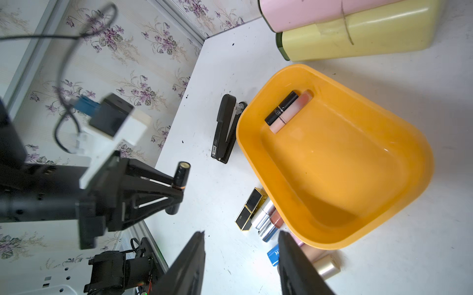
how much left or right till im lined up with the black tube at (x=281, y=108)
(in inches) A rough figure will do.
Estimate: 3 in to the right.
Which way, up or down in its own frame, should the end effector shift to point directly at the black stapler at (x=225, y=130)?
You'd move down.
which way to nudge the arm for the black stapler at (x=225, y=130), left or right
Should be left.
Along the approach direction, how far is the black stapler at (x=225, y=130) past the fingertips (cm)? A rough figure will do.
The black stapler at (x=225, y=130) is 30 cm ahead.
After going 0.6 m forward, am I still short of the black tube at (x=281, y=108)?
nope
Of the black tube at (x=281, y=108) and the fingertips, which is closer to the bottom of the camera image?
The fingertips are closer to the bottom edge than the black tube at (x=281, y=108).
